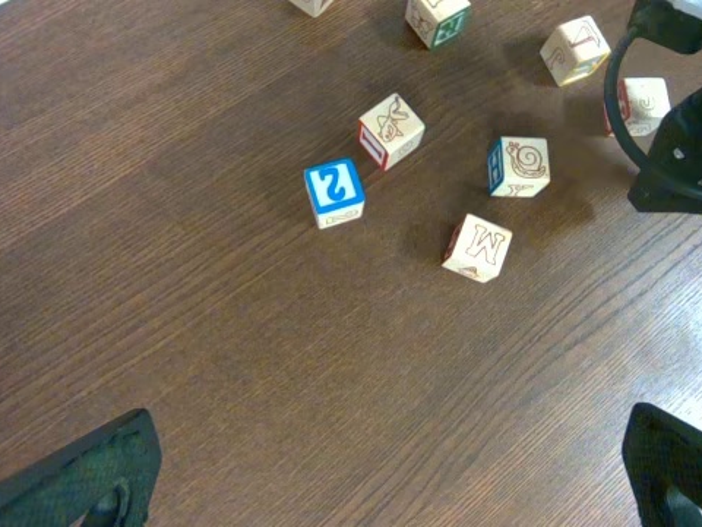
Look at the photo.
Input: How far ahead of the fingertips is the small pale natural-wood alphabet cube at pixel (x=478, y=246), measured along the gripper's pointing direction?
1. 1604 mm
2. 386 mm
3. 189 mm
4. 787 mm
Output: 3
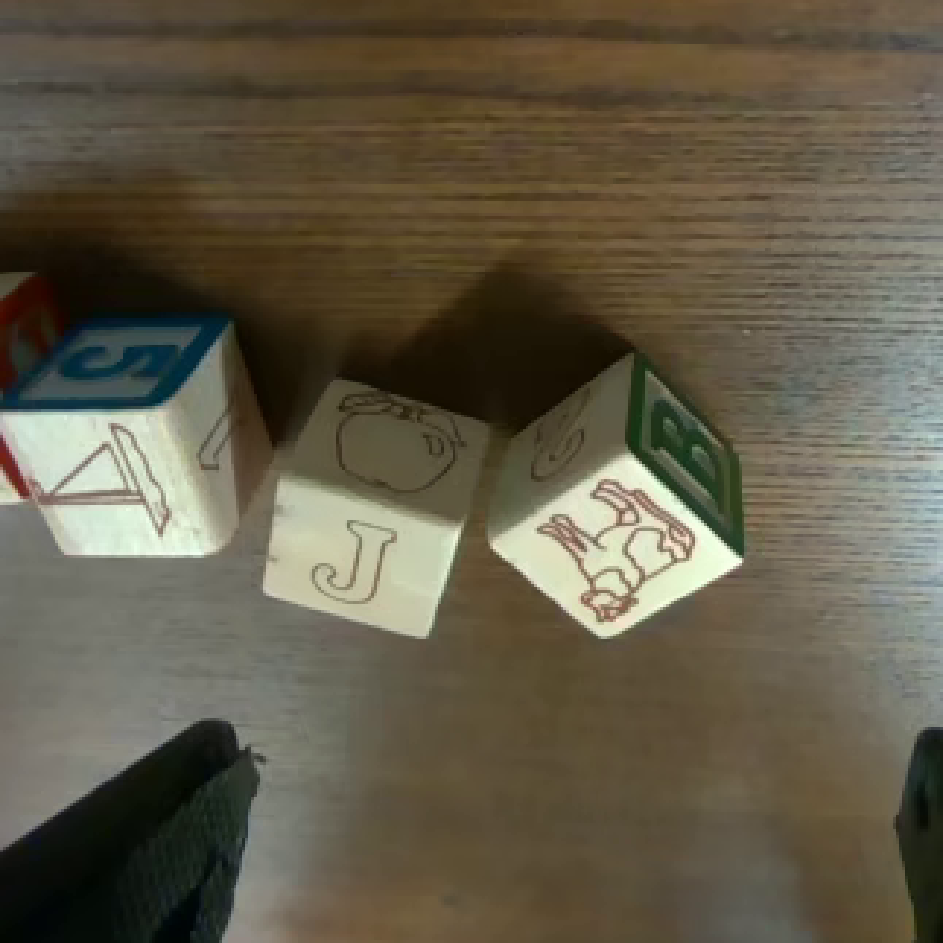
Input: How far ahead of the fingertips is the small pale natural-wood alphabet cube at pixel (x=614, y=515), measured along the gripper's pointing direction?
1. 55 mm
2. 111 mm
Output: 1
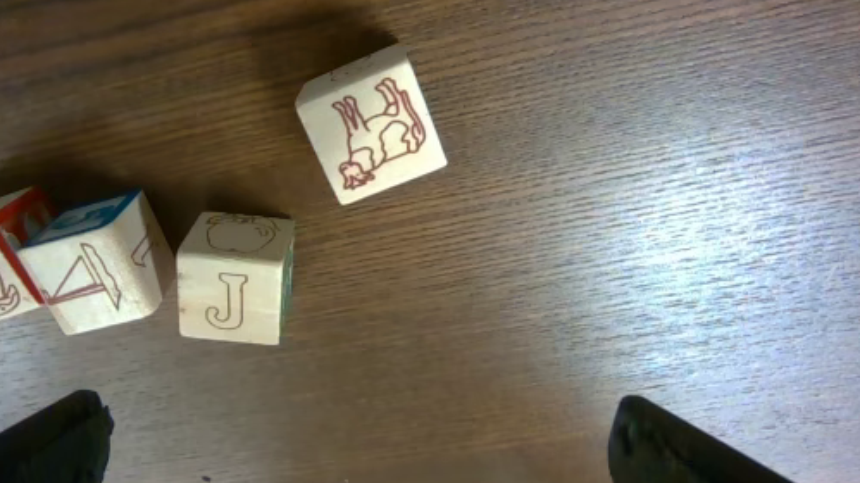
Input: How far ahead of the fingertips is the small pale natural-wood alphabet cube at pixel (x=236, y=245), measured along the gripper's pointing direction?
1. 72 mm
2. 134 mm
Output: 1
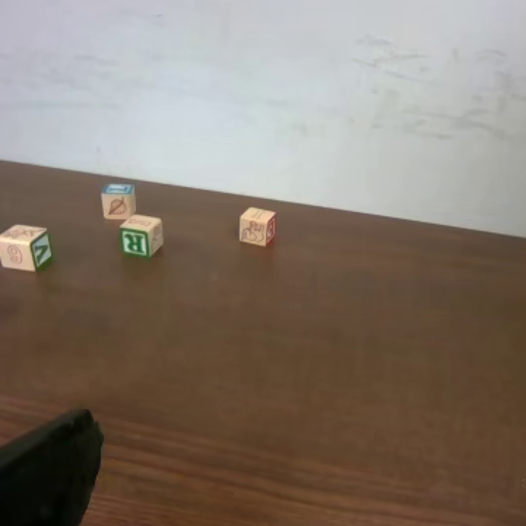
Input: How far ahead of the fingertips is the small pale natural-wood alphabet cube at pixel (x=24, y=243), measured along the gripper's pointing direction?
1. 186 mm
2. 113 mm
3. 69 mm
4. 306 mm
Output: 4
